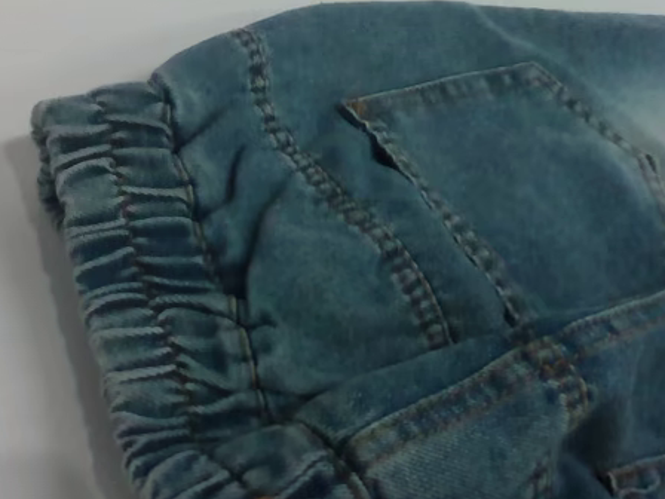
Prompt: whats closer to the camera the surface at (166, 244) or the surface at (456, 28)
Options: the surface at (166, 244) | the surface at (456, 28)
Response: the surface at (166, 244)

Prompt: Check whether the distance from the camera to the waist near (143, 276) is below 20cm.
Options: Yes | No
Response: No

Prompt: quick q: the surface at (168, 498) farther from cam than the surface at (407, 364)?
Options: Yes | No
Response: No

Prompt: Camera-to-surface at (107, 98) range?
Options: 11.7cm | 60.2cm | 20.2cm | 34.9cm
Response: 34.9cm

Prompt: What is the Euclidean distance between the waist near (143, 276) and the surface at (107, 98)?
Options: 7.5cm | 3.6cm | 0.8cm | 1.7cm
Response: 7.5cm

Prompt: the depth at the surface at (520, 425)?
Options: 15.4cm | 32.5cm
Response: 32.5cm

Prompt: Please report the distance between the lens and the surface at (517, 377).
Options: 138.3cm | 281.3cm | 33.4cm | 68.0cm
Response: 33.4cm

